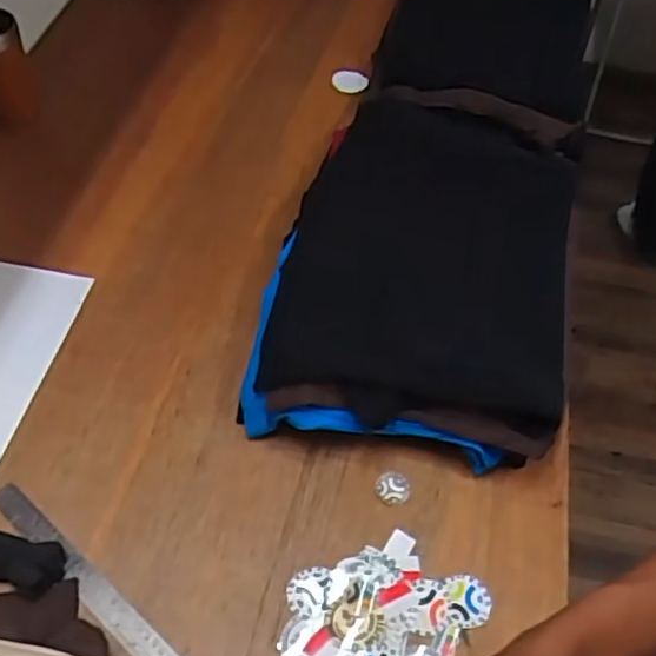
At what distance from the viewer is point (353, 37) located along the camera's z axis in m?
1.460

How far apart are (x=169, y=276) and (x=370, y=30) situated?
32.41 inches

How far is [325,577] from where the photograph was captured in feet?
2.396

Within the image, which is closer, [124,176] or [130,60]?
[124,176]

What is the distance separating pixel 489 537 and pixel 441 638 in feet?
0.406

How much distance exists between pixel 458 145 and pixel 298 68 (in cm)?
34.6

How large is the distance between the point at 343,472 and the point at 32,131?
0.739 metres

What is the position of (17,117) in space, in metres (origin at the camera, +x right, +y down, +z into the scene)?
(-0.454, -0.308, 1.151)

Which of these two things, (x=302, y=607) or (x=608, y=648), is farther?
(x=302, y=607)

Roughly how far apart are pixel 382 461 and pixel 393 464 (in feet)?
0.045

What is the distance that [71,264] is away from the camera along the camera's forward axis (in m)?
0.973

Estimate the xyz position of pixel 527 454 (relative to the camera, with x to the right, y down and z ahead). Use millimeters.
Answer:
(216, 137, 772)

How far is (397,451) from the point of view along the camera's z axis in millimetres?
823

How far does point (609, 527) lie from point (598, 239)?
90.1cm

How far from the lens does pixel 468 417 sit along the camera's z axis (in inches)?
30.25

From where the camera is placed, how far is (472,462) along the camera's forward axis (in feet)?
2.599

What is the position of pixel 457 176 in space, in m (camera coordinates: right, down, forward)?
(0.202, -0.233, 1.132)

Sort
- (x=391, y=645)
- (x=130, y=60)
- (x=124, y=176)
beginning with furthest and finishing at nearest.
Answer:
1. (x=130, y=60)
2. (x=124, y=176)
3. (x=391, y=645)

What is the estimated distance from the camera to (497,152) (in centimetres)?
113.3

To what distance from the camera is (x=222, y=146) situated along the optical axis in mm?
1075

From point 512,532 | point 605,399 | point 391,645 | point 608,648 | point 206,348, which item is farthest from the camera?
point 605,399

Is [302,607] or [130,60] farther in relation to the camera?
[130,60]

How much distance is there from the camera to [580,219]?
212.0 cm
